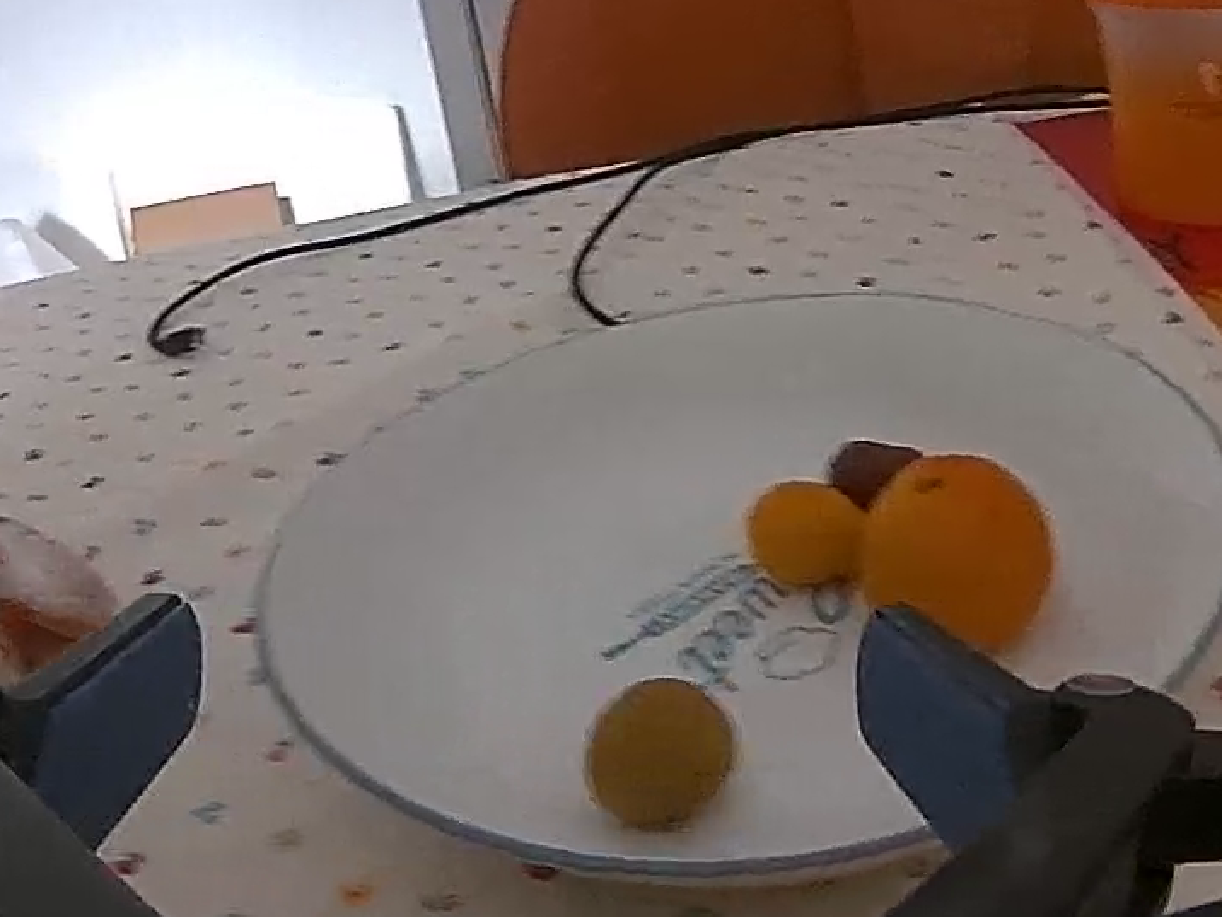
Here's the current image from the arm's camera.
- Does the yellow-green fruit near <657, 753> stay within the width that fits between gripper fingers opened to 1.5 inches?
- Yep
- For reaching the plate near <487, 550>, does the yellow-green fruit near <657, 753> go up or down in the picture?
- Up
